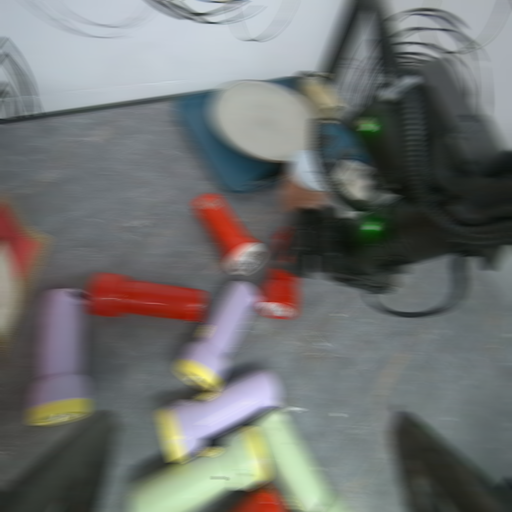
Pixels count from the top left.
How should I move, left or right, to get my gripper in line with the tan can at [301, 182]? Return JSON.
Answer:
{"answer": "right"}
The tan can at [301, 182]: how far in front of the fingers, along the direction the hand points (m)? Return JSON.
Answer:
{"answer_m": 0.354}
